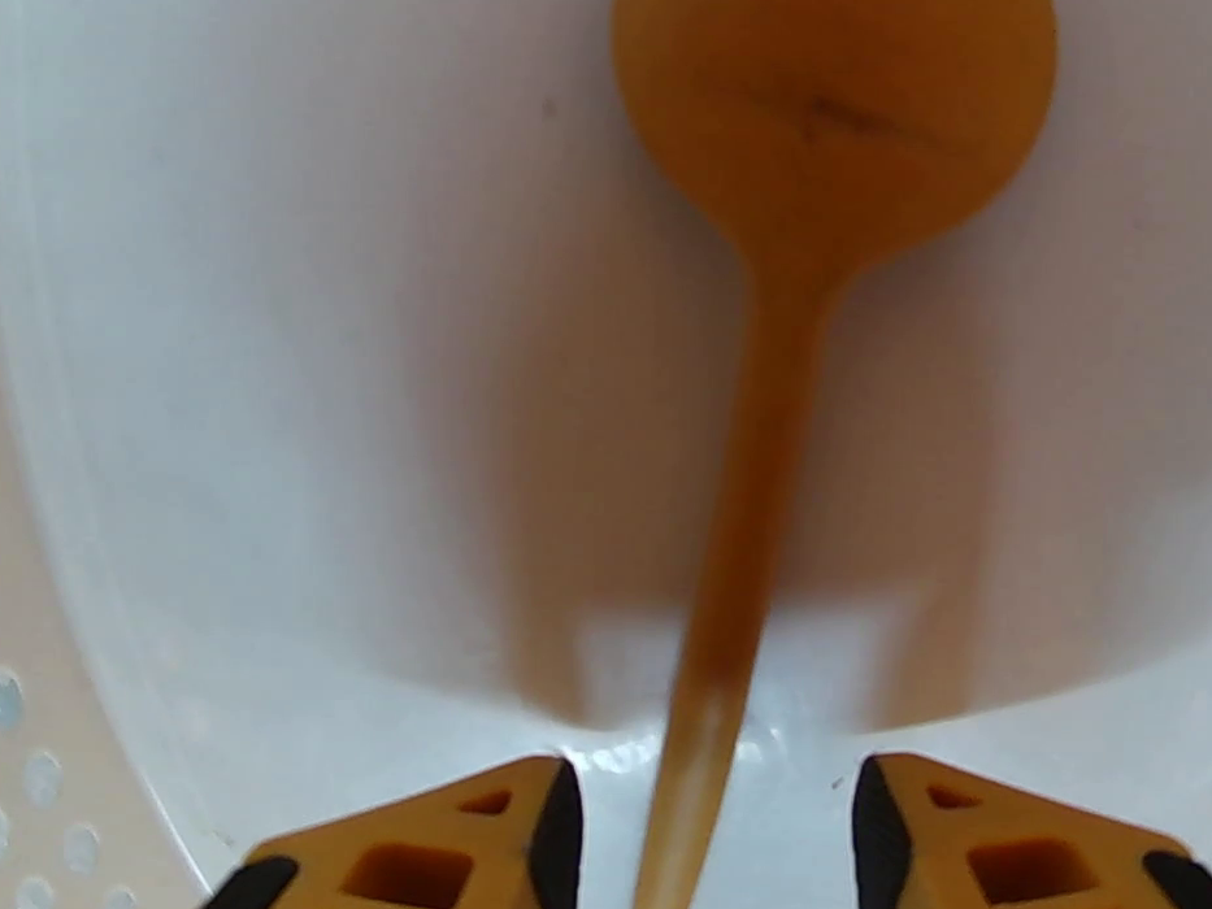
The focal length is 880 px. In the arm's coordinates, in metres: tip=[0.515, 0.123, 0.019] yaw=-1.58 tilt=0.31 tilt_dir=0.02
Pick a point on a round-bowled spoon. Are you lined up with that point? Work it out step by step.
Round-bowled spoon: at (830, 49)
Spot straight below the gripper: (716, 736)
Offset right in the picture ≈ 0.011 m
Offset up in the picture ≈ 0.075 m
Picture right, in the arm's axes = (cos(yaw), sin(yaw)) = (cos(-1.58), sin(-1.58)) = (-0.009, -1.000)
Picture up, in the arm's axes = (-sin(yaw), cos(yaw)) = (1.000, -0.009)
Move = offset right × picture right + offset up × picture up = 0.011 × (-0.009, -1.000) + 0.075 × (1.000, -0.009) = (0.075, -0.012) m
Target = tip + move = (0.515, 0.123) + (0.075, -0.012) = (0.590, 0.111) m
Length of the move = √(0.075² + (-0.012)²) = 0.076 m
Lined up (within 0.02 m)? 0.076 ≥ 0.02, so no
